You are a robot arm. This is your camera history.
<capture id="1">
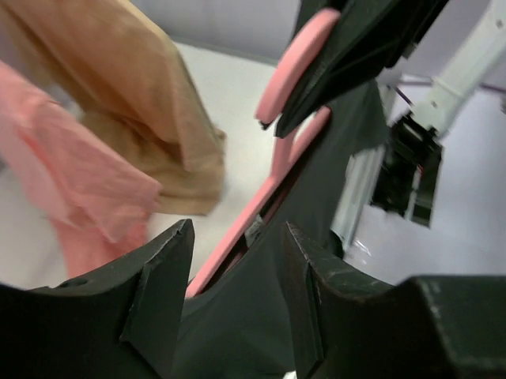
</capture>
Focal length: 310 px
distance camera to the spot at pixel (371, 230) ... 23 inches
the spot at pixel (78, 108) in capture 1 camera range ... 30 inches
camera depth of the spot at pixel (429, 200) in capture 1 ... 24 inches
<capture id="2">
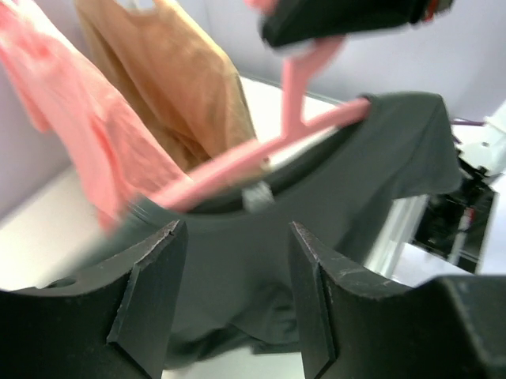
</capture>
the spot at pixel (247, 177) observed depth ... 9 inches
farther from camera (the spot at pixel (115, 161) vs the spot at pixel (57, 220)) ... the spot at pixel (57, 220)
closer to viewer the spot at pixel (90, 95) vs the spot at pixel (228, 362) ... the spot at pixel (90, 95)
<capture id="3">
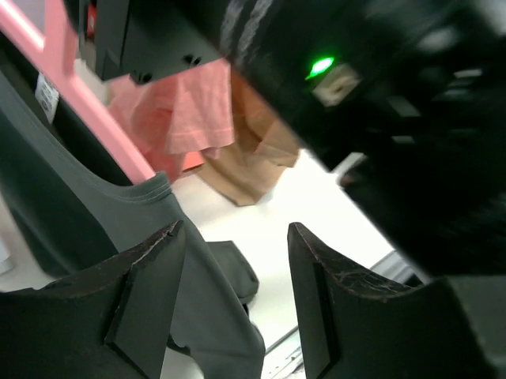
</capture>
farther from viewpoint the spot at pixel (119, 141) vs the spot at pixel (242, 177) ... the spot at pixel (242, 177)
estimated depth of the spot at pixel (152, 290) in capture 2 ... 4 inches
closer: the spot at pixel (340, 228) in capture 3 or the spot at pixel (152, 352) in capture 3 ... the spot at pixel (152, 352) in capture 3
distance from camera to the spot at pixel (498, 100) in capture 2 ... 27 inches
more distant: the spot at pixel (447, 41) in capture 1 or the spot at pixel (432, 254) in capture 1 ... the spot at pixel (447, 41) in capture 1
